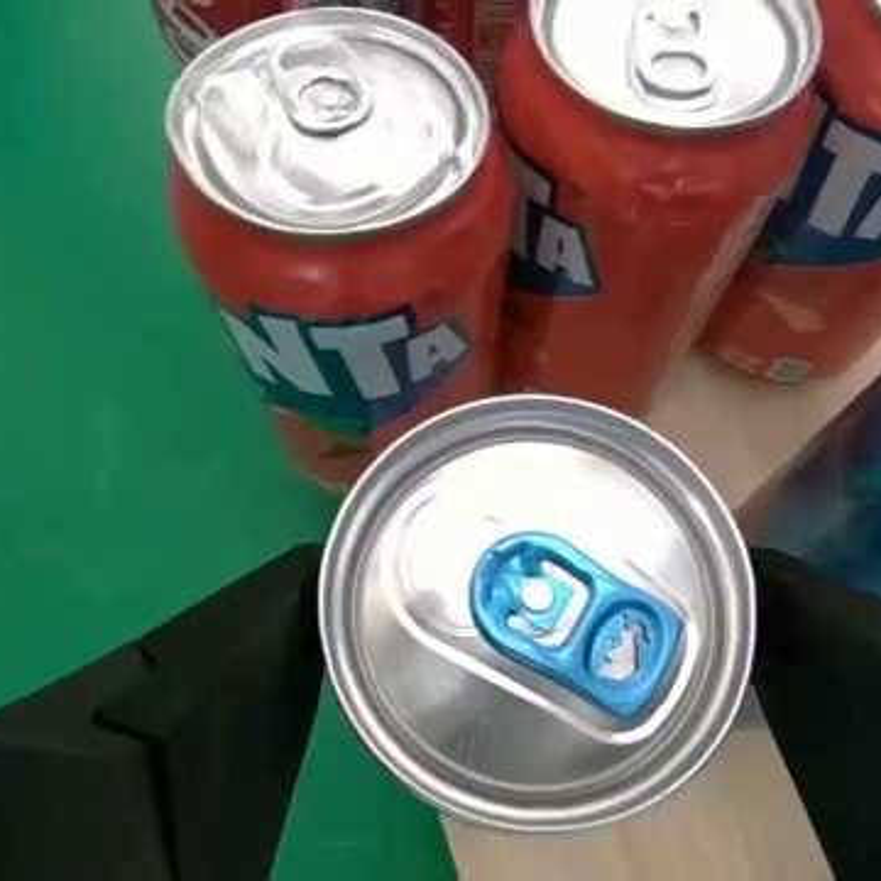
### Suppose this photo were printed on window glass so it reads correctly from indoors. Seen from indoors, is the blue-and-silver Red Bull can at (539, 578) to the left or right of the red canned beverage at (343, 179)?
right

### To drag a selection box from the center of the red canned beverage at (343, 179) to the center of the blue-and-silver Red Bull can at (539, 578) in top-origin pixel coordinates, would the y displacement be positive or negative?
positive

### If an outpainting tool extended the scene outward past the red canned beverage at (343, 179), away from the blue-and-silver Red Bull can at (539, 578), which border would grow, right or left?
left

